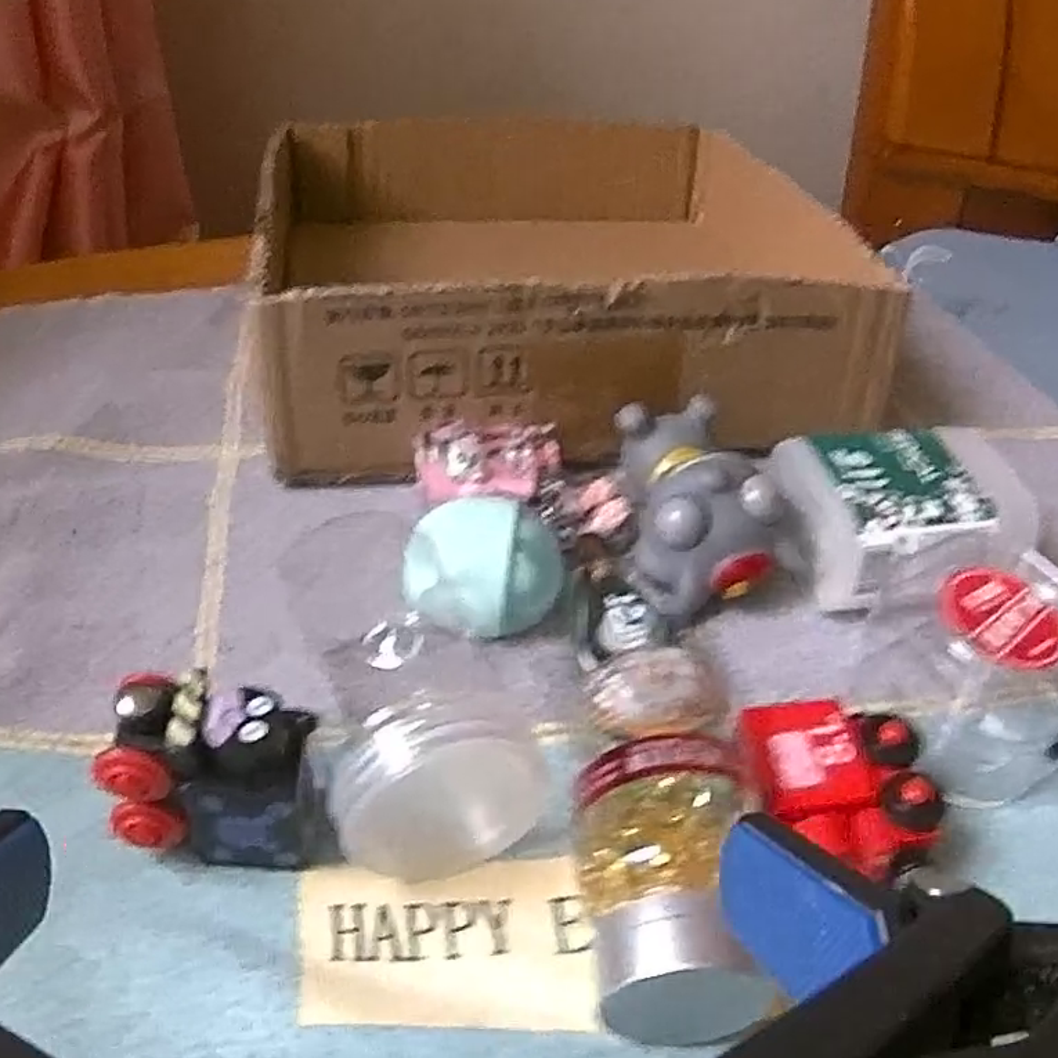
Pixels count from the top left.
[request] In 'from the camera, the red label at <986, 606> is on the ___ of the black toy train', which option is correct, left or right?
1. left 2. right
[reply] 2
[request] Is it wrong to say that the black toy train sits left of the yellow card reading HAPPY from the camera's point of view?
1. yes 2. no
[reply] 2
[request] Sliding the green label at <901, 481> toward the yellow card reading HAPPY? Push it left or right, as the camera sees it?
1. left 2. right
[reply] 1
[request] Going by the picture, should the red label at <986, 606> be shifted left or right to make it less off-centre?
1. right 2. left
[reply] 2
